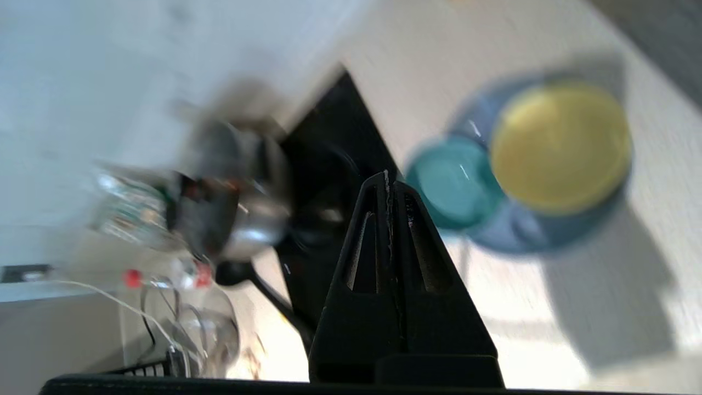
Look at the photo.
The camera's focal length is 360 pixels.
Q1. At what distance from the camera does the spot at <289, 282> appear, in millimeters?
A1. 634

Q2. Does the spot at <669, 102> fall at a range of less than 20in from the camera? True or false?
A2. true

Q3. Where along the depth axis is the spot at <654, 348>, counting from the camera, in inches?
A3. 12.4

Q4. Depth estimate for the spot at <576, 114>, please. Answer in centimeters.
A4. 33.7

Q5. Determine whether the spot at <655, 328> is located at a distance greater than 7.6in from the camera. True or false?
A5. true

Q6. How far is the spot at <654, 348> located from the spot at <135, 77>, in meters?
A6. 0.762

